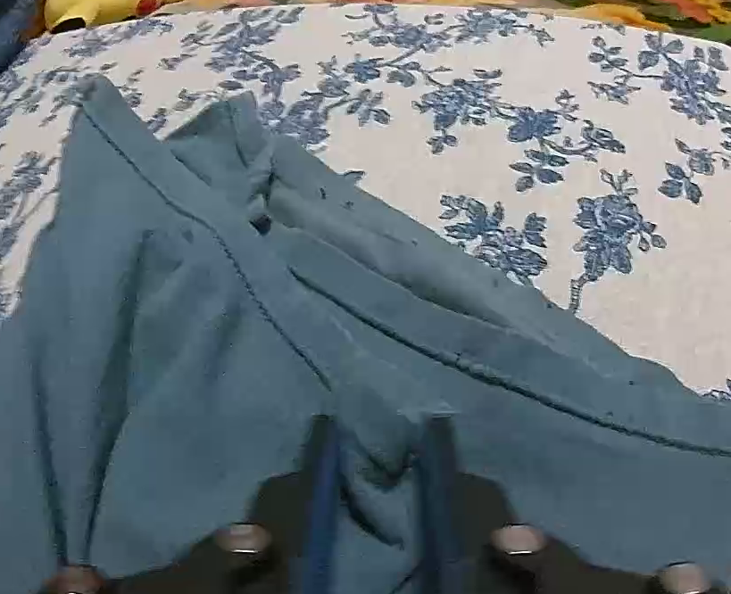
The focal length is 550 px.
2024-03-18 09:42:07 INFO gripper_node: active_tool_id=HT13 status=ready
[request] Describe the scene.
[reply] A crumpled teal cloth item with stitched seams lies on a white fabric printed with blue flowers. Two dark, blurry gripper fingers reach in from the bottom edge. Some yellow and other colourful material shows along the top.
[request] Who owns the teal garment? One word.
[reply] Unknown
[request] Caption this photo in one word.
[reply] Fabric
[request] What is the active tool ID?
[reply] It's HT13.
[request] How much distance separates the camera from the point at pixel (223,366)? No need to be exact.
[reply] 15 centimetres
